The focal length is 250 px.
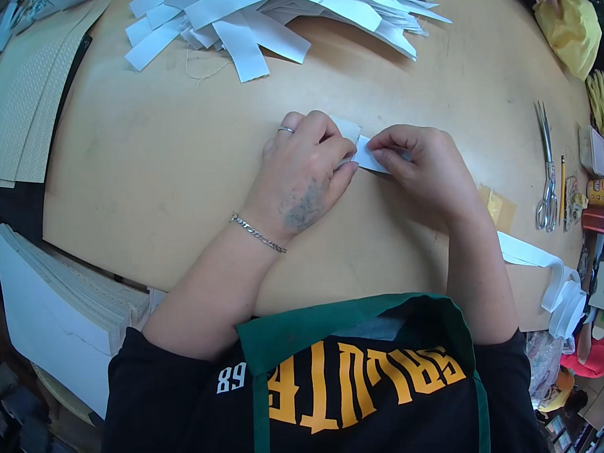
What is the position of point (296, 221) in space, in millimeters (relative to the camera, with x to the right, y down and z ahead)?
(-4, -4, 197)

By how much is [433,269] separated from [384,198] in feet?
0.375

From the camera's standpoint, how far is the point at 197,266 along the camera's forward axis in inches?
8.32

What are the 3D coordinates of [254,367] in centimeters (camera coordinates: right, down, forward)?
(-3.4, 9.9, 15.1)

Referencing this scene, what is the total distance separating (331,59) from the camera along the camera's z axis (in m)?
0.220

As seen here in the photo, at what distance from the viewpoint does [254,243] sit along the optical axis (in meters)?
0.199

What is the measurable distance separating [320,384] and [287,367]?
0.097 ft

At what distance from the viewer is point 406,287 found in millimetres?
268

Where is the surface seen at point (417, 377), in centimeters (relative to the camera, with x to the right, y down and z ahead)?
(9.4, 12.5, 15.9)

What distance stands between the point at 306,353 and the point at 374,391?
0.069 metres

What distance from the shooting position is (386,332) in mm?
271

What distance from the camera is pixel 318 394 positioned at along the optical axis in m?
0.155

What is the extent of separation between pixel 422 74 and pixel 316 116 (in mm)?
169

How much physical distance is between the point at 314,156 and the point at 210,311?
0.153m

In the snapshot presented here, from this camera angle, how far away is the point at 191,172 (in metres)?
0.227

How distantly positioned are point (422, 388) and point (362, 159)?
0.726 ft

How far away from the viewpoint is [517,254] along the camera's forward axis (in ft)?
0.947

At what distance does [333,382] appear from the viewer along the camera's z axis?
170mm
